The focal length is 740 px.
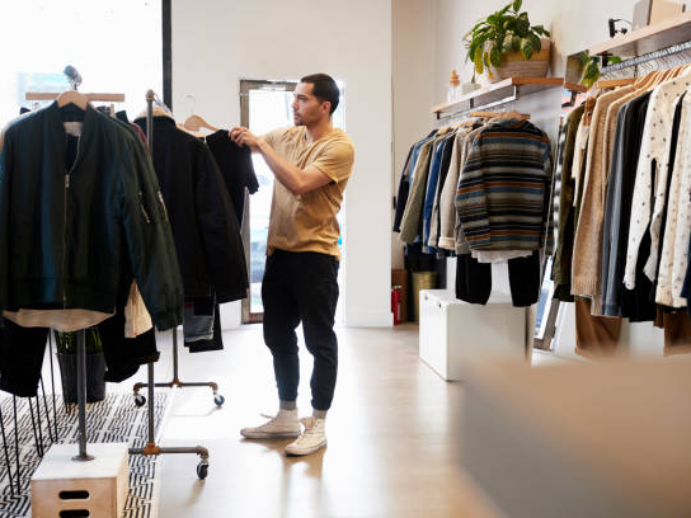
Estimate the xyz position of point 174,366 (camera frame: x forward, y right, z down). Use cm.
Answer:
(402, -93, 58)

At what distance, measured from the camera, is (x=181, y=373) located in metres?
4.60

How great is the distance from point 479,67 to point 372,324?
2703 millimetres

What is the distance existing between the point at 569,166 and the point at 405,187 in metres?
2.21

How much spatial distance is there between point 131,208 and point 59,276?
309 mm

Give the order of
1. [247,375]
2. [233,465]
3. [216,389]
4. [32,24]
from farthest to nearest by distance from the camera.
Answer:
[32,24], [247,375], [216,389], [233,465]

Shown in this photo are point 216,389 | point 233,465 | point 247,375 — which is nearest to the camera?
point 233,465

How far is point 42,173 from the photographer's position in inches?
89.5

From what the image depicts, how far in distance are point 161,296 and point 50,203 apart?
442 mm

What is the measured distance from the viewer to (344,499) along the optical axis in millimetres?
2676

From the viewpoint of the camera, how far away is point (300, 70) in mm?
6362

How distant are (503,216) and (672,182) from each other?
1.57 m

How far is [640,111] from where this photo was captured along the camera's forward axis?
8.39 feet

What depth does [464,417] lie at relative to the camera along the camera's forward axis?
846mm

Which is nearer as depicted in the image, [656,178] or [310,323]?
[656,178]

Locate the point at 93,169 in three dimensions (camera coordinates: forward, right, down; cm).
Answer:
(235, -80, -28)

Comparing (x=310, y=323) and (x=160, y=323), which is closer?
(x=160, y=323)

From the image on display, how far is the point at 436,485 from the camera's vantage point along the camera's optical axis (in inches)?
110

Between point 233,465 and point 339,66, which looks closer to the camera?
point 233,465

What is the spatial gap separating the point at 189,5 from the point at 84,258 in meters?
4.38

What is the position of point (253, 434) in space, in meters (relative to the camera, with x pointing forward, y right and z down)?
(3.37, -0.42, 0.80)

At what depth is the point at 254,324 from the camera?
6.52 metres

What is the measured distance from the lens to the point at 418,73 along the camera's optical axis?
7.03 metres
